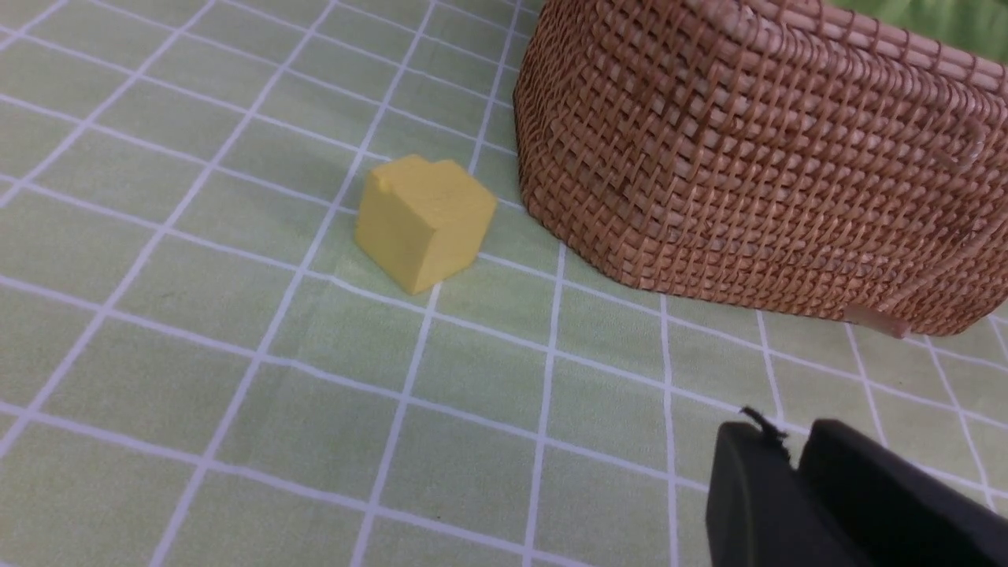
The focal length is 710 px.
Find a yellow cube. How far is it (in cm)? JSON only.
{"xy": [428, 207], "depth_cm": 24.7}
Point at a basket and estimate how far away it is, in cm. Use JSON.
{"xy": [761, 136], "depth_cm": 25.4}
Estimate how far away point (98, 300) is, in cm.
22.5
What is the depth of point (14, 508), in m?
0.178
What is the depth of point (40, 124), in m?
0.266
